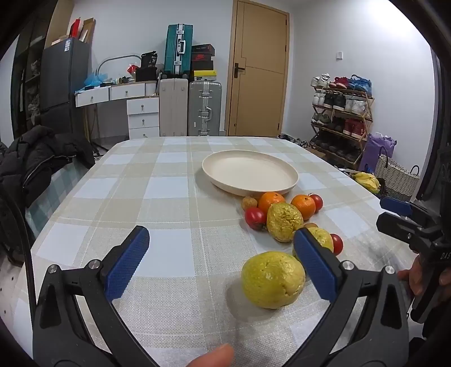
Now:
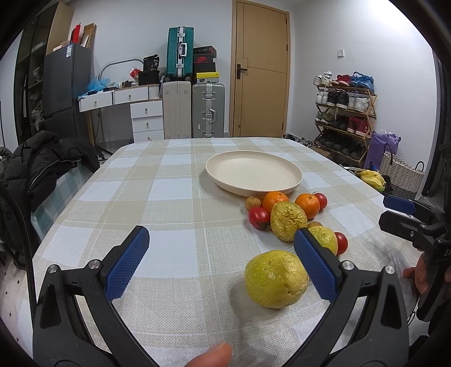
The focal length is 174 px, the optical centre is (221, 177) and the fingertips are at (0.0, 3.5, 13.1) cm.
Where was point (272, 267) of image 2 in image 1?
[269, 268]
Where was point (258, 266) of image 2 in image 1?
[255, 267]
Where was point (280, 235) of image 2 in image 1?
[277, 235]
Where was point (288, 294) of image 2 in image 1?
[285, 294]
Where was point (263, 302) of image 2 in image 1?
[260, 303]
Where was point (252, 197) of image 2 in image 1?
[249, 197]
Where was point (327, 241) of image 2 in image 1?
[324, 243]
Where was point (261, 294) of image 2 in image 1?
[258, 294]
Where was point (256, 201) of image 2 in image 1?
[253, 202]
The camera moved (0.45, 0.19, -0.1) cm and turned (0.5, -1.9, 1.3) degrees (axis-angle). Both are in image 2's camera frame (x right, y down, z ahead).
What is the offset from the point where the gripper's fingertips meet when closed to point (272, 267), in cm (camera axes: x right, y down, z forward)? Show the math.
Match in image 1: (269, 268)
Lens distortion: too large to triangulate
Depth ≈ 14.0 cm
Right of the camera ≈ 4.7 cm
Down from the camera ≈ 8.4 cm
Offset = (right, down, depth) - fingertips = (4.7, 8.4, 14.0) - (0.0, 3.5, 13.1) = (4.7, 4.9, 0.9) cm
If I closed now, would that point be between the fingertips? no
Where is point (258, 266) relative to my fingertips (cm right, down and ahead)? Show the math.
Match in image 1: (255, 267)
Lens distortion: too large to triangulate
Depth ≈ 14.8 cm
Right of the camera ≈ 3.5 cm
Down from the camera ≈ 8.6 cm
Offset = (right, down, depth) - fingertips = (3.5, 8.6, 14.8) - (0.0, 3.5, 13.1) = (3.5, 5.1, 1.7) cm
If I closed now, would that point be between the fingertips? no
